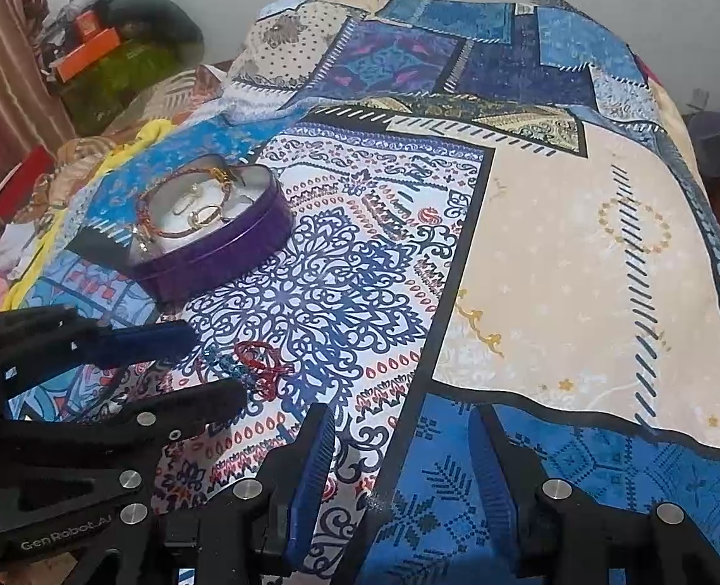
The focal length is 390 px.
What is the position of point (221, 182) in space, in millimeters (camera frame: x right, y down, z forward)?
(-90, -72, 236)

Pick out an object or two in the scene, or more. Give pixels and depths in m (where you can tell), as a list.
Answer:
- cluttered shelf (106, 47)
- bedspread (567, 255): 0.197 m
- purple heart-shaped tin (220, 258): 0.202 m

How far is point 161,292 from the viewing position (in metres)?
0.209

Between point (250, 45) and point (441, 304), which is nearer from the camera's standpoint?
point (441, 304)

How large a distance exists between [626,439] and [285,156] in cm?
28.4

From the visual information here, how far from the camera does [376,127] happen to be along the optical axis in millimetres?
294

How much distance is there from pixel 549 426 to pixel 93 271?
0.970ft

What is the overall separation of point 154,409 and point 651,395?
0.207 meters

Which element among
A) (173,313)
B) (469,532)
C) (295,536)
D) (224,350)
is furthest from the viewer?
(173,313)

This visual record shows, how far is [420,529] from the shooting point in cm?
10.8

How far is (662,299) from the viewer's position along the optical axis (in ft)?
0.552

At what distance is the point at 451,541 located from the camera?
0.102 m

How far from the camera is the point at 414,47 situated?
516mm

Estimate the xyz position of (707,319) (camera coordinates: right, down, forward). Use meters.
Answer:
(0.196, 0.012, 0.157)

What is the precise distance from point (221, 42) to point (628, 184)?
1.814 m

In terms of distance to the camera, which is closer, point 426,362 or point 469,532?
point 469,532

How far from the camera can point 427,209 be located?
0.758 feet

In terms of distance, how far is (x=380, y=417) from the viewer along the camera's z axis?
0.145 m
